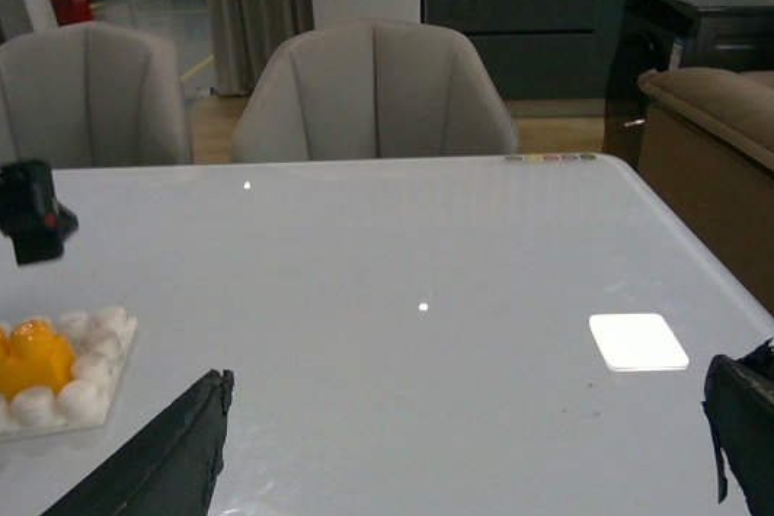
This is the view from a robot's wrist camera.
- How far away is the yellow block @ 5,365 from the hand's fingertips? Round it. Tell me briefly.
- I'd put it at 0.45 m.
